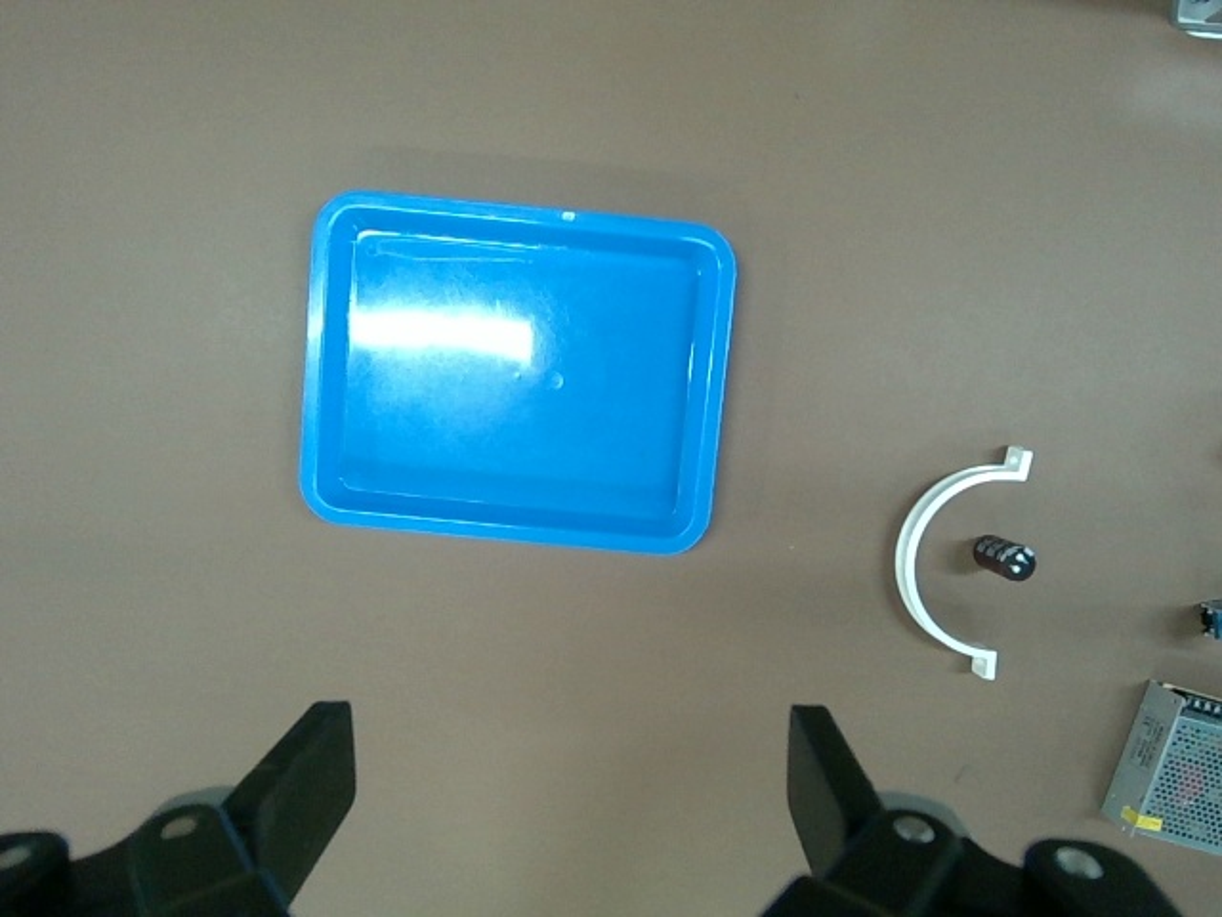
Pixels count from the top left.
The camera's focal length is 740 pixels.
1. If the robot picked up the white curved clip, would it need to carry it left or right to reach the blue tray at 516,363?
left
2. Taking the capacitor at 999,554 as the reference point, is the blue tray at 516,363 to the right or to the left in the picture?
left
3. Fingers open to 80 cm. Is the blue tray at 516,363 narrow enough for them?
yes
